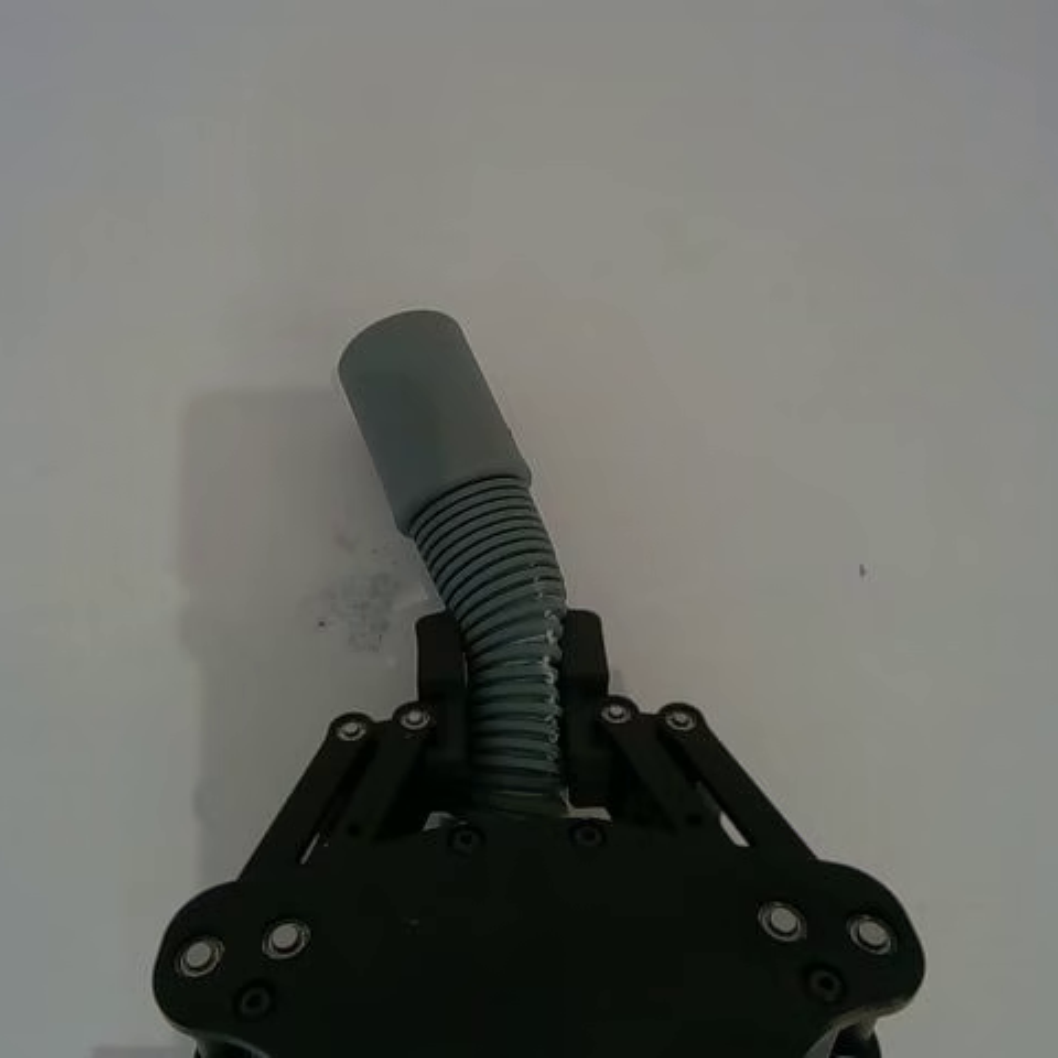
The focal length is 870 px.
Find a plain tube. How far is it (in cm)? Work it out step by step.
Position in the image: (452, 463)
Edge pixels: (433, 577), (549, 540)
Size in the image = √((549 - 433)² + (577 - 540)²) = 122 px
Actual size ≈ 2.4 cm
Depth = focal length · actual size / size in the image = 870 · 2.4 / 122 = 17.1 cm
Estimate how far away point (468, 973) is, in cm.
9.6
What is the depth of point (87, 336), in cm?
19.5
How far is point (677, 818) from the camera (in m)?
0.13
